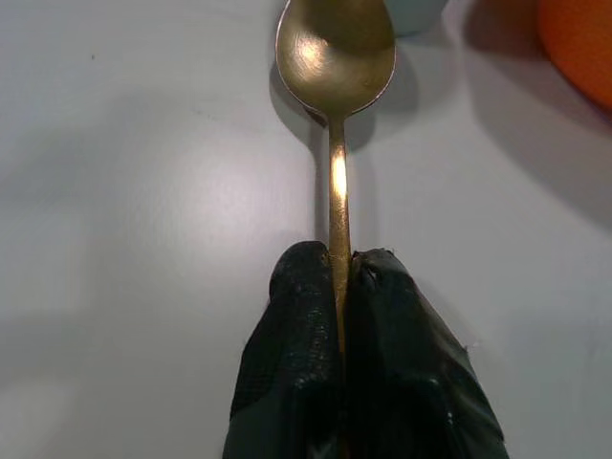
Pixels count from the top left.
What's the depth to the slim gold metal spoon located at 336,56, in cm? about 11.7cm
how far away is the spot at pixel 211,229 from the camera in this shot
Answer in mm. about 112mm
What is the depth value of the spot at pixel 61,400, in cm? about 9.4cm
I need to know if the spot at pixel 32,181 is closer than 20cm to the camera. yep
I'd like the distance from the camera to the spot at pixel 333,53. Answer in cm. about 11.7cm
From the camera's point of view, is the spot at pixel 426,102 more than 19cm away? nope
